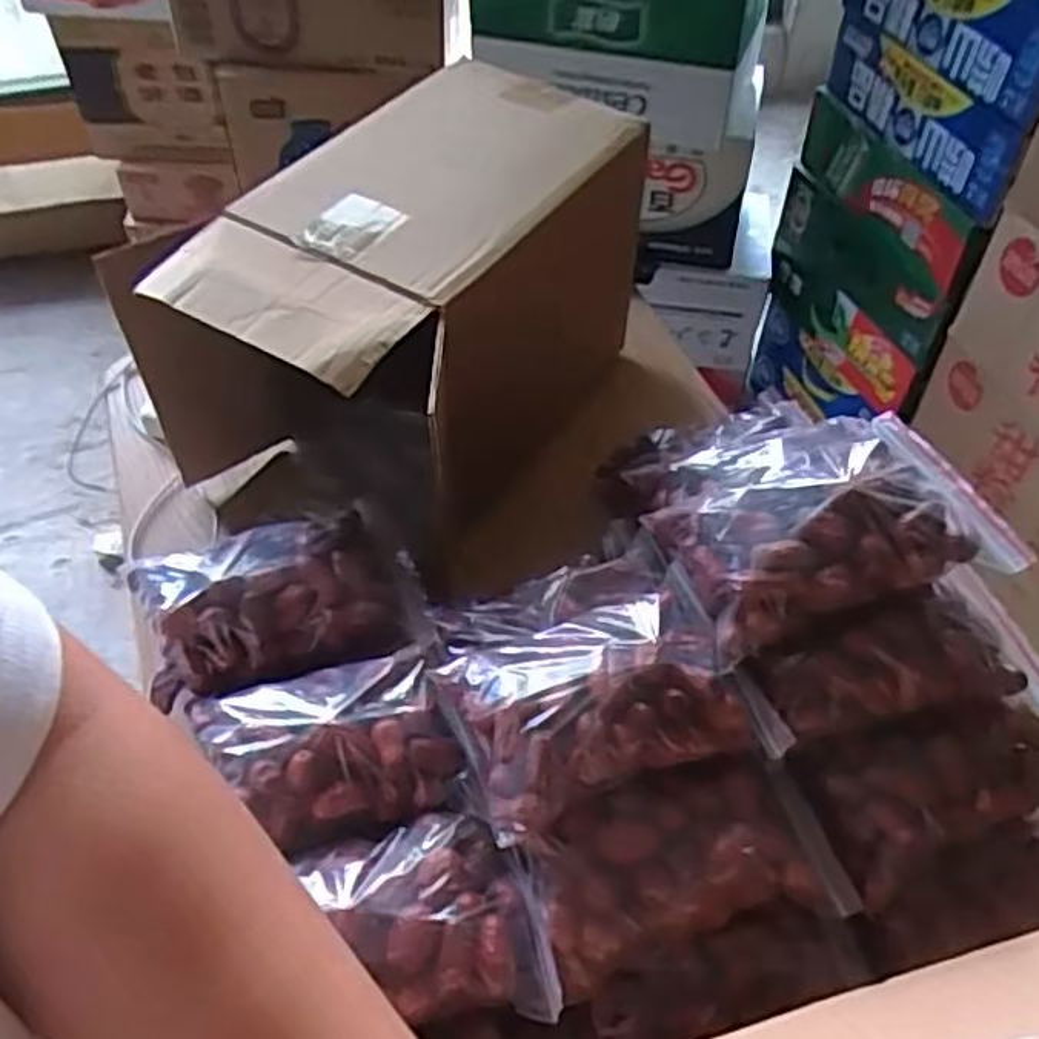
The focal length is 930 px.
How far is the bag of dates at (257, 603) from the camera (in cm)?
59.7
